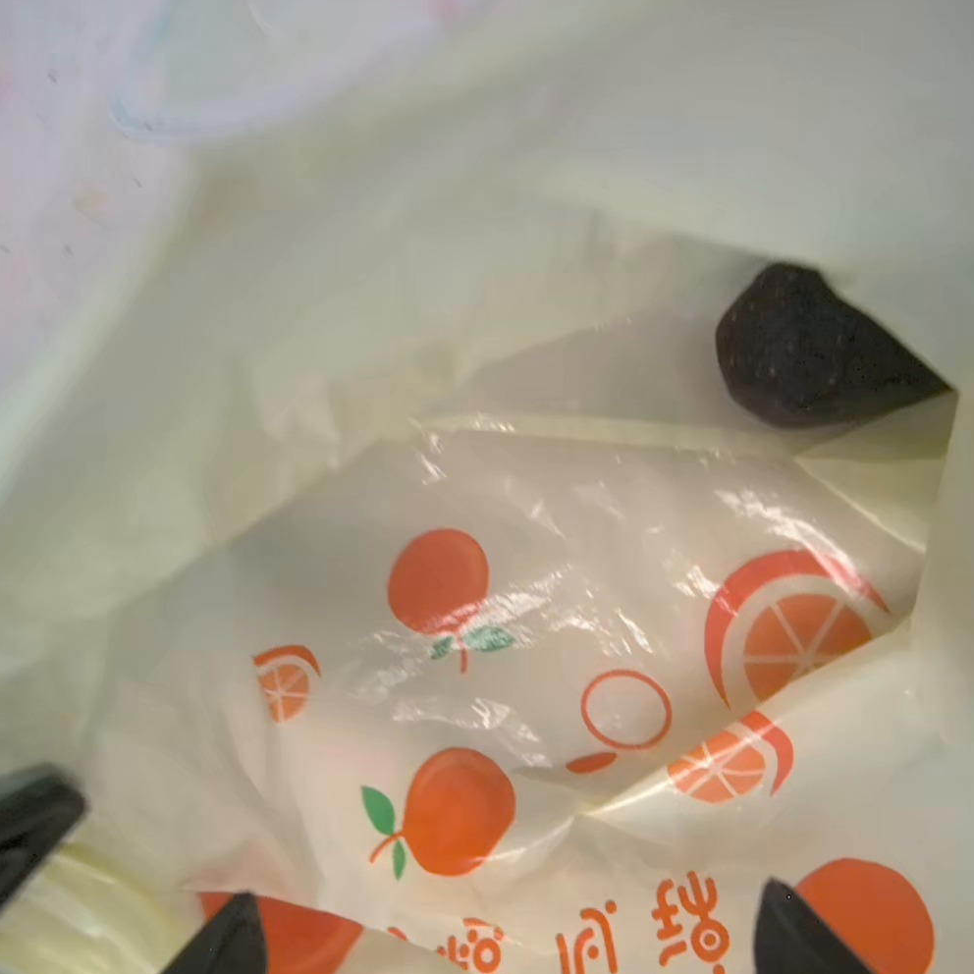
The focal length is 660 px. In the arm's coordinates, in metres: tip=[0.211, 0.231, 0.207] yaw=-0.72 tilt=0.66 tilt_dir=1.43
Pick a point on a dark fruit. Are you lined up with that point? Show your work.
Dark fruit: at (806, 351)
Spot straight below the gripper: (674, 709)
Offset right in the image ≈ 0.050 m
Offset up in the image ≈ 0.109 m
Image right, in the arm's axes = (cos(yaw), sin(yaw)) = (cos(-0.72), sin(-0.72)) = (0.752, -0.659)
Image up, in the arm's axes = (-sin(yaw), cos(yaw)) = (0.659, 0.752)
Move = offset right * image right + offset up * image up = 0.050 * (0.752, -0.659) + 0.109 * (0.659, 0.752) = (0.109, 0.049) m
Target = tip + move = (0.211, 0.231) + (0.109, 0.049) = (0.320, 0.280) m
Distance to move = sqrt(0.109^2 + 0.049^2) = 0.120 m
Lined up (within 0.02 m)? 0.120 >= 0.02, so no
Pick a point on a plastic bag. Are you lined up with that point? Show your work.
Plastic bag: at (561, 559)
Spot straight below the gripper: (674, 709)
Offset right in the image ≈ -0.045 m
Offset up in the image ≈ 0.055 m
Image right, in the arm's axes = (cos(yaw), sin(yaw)) = (cos(-0.72), sin(-0.72)) = (0.752, -0.659)
Image up, in the arm's axes = (-sin(yaw), cos(yaw)) = (0.659, 0.752)
Move = offset right * image right + offset up * image up = -0.045 * (0.752, -0.659) + 0.055 * (0.659, 0.752) = (0.002, 0.071) m
Target = tip + move = (0.211, 0.231) + (0.002, 0.071) = (0.213, 0.302) m
Distance to move = sqrt(0.002^2 + 0.071^2) = 0.071 m
Lined up (within 0.02 m)? 0.071 >= 0.02, so no
